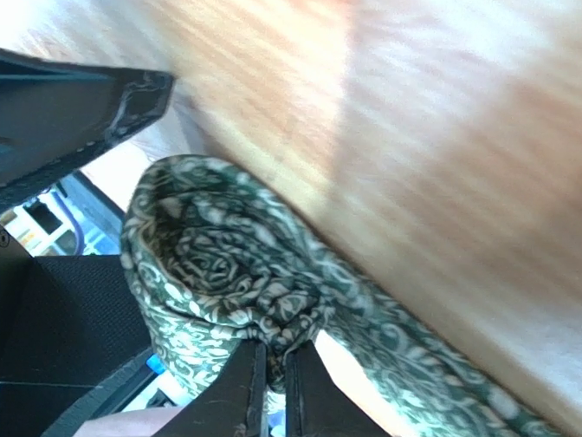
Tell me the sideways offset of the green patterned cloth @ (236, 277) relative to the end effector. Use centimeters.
The side-to-side move that centers the gripper on the green patterned cloth @ (236, 277) is 1.1 cm left.
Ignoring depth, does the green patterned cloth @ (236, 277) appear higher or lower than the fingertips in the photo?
In the photo, the green patterned cloth @ (236, 277) appears higher than the fingertips.
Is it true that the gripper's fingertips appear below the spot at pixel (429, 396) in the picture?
No.
